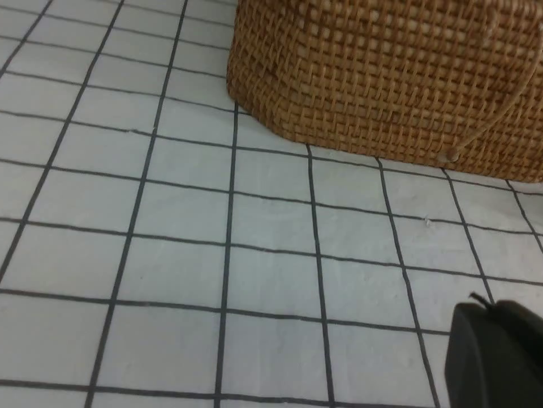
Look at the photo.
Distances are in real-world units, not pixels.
Question: Calculate the distance from pixel [250, 172] to pixel [304, 290].
Answer: 0.094 metres

Question: Which one is closer up, pixel [54, 73] or pixel [16, 304]?
Answer: Pixel [16, 304]

Question: Pixel [466, 212] vs pixel [386, 62]: is the first one farther from the camera?
Answer: Yes

Question: How much distance separates the camera from pixel [304, 290]?
Answer: 0.263 metres

Question: What's the camera depth reading for pixel [223, 301]?
Answer: 0.248 metres

Question: What is the true 3D distance from pixel [16, 304] to pixel [466, 212]?
Answer: 0.267 metres

